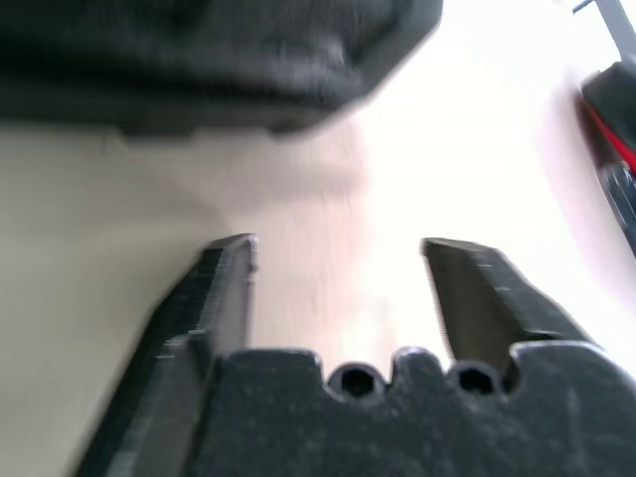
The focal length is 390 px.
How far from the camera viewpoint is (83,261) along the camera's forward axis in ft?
0.280

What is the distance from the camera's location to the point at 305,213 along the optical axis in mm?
131

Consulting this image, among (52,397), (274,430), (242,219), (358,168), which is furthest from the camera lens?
(358,168)

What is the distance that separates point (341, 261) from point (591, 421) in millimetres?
89

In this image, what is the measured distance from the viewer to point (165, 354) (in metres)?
0.061

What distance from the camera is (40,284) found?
8.0 centimetres

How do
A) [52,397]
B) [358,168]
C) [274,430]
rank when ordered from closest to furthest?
[274,430]
[52,397]
[358,168]

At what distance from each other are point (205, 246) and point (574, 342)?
7.9 centimetres

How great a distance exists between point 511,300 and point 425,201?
114 mm

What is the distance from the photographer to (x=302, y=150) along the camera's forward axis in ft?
0.460

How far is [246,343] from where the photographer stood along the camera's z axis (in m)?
0.095

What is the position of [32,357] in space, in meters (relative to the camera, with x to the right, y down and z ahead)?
(-0.054, 0.023, 0.076)

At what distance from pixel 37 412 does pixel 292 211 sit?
3.23 inches

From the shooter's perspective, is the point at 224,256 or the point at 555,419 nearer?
the point at 555,419

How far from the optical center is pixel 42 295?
0.261ft

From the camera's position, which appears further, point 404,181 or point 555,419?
point 404,181

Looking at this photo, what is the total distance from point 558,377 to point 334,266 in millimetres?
81

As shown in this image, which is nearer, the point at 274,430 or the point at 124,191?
the point at 274,430

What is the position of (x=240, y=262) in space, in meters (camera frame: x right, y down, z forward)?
(-0.017, 0.006, 0.091)

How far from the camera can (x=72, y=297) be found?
8.2 centimetres

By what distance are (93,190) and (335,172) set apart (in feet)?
0.272

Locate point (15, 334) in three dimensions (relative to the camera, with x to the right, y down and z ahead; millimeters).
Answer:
(-57, 19, 75)

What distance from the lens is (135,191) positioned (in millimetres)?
96
